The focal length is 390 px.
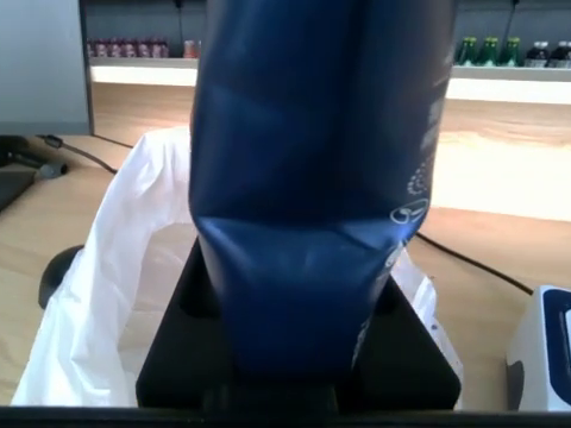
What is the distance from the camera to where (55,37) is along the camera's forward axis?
1.450 ft

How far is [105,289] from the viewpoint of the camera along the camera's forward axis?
0.25 metres

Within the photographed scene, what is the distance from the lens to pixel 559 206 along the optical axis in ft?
1.68

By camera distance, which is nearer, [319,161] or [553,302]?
[319,161]

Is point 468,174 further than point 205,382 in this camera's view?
Yes

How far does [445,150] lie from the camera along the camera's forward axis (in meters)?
0.51

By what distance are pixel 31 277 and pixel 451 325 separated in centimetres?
39.9

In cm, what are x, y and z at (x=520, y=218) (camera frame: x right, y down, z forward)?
(29.5, 0.5, 52.5)

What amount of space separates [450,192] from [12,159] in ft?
2.25

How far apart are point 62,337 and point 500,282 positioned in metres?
0.39

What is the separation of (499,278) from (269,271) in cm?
41.8

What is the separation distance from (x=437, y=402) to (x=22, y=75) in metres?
0.55

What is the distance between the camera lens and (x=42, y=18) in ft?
1.44

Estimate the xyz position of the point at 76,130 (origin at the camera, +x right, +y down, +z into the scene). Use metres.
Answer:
(-0.257, -0.104, 0.460)

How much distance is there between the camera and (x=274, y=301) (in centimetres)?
5.8

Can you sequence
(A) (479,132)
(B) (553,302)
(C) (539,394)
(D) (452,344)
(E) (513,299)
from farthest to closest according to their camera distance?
(A) (479,132) > (E) (513,299) > (D) (452,344) > (B) (553,302) > (C) (539,394)

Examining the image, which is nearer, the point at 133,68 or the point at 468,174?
the point at 133,68

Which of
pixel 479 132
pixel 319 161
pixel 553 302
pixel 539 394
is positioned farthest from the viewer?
pixel 479 132

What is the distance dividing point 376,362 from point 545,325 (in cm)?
23.4

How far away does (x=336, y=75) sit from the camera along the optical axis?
0.153ft

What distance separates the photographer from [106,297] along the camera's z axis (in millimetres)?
250

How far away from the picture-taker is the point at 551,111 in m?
0.47

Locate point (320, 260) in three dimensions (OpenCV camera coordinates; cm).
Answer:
(0.5, 0.7, 5.6)
